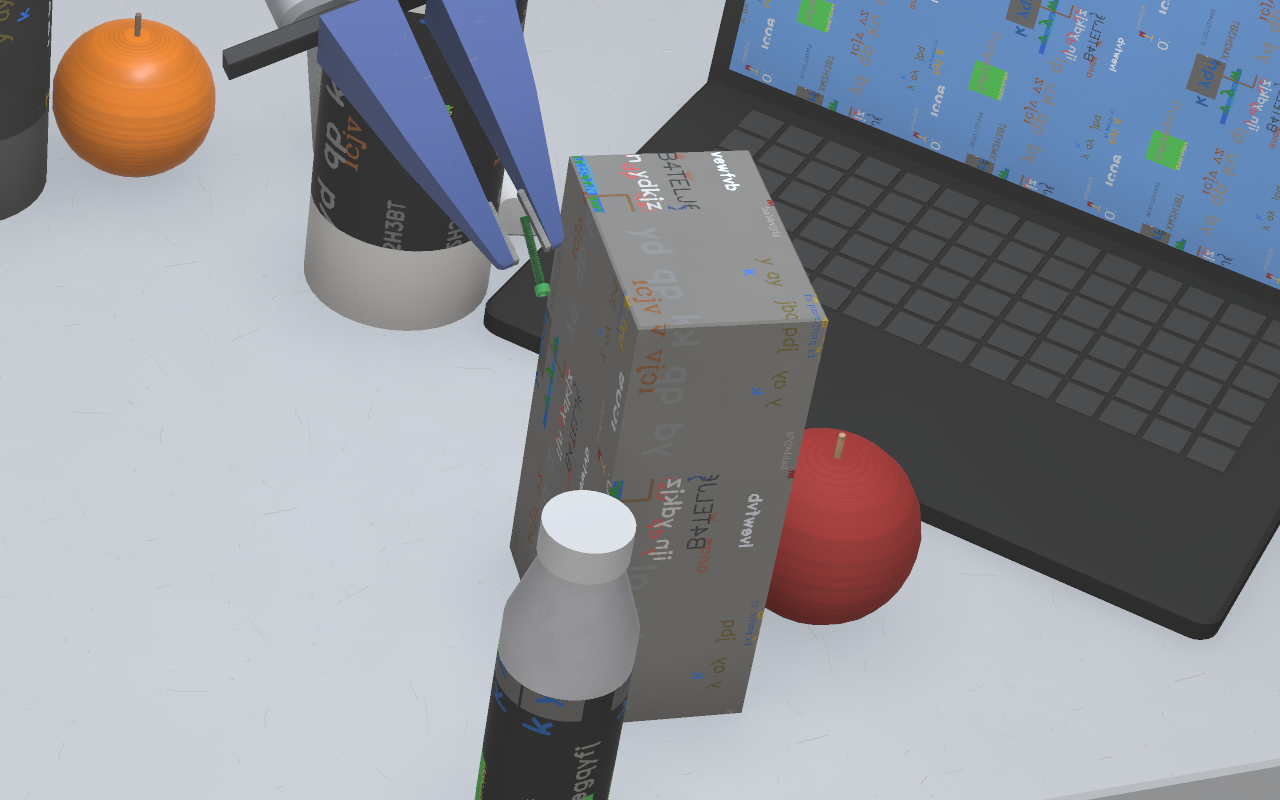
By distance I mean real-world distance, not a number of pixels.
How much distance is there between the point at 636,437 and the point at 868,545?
5.37 inches

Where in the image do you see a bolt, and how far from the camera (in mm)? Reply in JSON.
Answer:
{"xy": [541, 286], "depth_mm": 1025}

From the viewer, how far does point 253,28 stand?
4.824 ft

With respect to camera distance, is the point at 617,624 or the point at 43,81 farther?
the point at 43,81

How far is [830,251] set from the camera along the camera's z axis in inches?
54.27

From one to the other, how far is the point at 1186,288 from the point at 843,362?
0.560 feet

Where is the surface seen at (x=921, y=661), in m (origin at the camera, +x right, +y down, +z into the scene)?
(0.104, 0.096, 1.206)

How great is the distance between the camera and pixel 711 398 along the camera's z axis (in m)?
1.07

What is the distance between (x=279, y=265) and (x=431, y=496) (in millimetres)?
150

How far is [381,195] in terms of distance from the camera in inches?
50.20

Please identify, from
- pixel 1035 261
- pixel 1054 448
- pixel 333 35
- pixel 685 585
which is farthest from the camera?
pixel 1035 261

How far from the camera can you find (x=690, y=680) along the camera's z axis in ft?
3.78

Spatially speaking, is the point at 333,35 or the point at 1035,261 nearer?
the point at 333,35

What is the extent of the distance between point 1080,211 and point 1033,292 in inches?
2.35

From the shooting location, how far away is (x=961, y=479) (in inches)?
50.10

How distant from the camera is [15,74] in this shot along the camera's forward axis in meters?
1.29

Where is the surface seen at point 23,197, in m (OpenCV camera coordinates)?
(-0.252, -0.083, 1.338)

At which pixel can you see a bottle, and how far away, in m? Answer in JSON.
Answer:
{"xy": [564, 658], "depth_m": 1.034}

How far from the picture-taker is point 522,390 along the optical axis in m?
1.30
